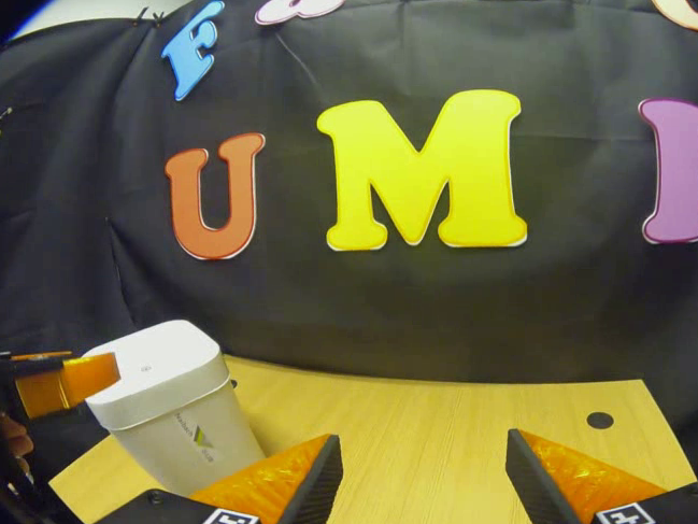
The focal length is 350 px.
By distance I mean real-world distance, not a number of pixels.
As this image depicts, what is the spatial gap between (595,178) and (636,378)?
0.51 meters

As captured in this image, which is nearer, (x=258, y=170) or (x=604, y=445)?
(x=604, y=445)

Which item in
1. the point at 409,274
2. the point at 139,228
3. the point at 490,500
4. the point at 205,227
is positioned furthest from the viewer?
the point at 139,228

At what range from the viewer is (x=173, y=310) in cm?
91.1

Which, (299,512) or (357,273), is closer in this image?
(299,512)

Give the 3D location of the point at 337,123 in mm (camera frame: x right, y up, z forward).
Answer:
(-35, 305, 626)

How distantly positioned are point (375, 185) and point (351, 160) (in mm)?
74

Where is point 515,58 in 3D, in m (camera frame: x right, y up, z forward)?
(0.275, 0.440, 0.481)

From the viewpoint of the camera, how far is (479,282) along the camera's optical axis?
1.926 ft

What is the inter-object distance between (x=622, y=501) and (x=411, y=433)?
57.6cm

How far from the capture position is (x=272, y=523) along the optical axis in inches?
2.83

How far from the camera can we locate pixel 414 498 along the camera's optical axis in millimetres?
398

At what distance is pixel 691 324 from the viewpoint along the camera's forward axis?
423 millimetres

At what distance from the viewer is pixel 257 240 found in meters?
0.75

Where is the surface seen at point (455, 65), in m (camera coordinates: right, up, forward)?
(0.171, 0.422, 0.526)

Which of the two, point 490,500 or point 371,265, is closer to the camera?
point 490,500

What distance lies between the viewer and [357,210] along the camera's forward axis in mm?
644

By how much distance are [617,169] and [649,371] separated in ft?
1.63

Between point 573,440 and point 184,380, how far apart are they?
623mm

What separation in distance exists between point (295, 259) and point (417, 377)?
391mm

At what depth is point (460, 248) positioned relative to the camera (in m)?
0.59

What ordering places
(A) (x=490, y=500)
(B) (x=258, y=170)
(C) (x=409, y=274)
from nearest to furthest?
(A) (x=490, y=500), (C) (x=409, y=274), (B) (x=258, y=170)

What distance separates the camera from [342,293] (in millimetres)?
701
